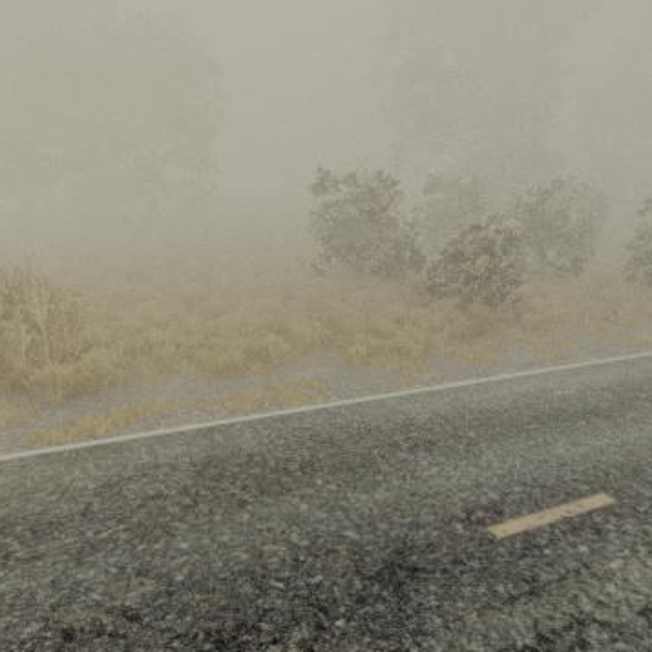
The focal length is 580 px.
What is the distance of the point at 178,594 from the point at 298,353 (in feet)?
25.0

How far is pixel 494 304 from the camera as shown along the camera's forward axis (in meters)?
16.8

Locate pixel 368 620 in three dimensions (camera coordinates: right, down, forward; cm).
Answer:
(31, 230, 446)

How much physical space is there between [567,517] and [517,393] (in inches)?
158

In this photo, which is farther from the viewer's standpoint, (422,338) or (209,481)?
(422,338)

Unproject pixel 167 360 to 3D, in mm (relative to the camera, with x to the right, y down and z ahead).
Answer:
(-2944, 652, 10392)

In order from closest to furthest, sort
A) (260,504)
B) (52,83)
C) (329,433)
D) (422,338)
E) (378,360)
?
(260,504)
(329,433)
(378,360)
(422,338)
(52,83)

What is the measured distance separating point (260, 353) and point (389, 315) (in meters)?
4.91

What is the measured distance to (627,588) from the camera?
532cm

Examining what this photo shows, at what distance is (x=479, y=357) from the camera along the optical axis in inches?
503

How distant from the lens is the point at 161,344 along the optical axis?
12016mm

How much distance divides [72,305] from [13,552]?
257 inches

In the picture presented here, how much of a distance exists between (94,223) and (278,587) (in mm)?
30728

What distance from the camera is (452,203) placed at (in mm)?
26560

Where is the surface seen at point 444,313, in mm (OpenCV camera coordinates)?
(2773, -224, 15199)

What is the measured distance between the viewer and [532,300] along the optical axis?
17.0 meters

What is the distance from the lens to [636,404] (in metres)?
10.1

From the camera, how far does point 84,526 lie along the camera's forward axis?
5.15 metres

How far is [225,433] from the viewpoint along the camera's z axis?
7649 mm

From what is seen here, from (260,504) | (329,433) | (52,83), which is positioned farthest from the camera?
(52,83)

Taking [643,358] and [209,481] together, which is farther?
[643,358]

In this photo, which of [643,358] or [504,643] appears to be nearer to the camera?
[504,643]
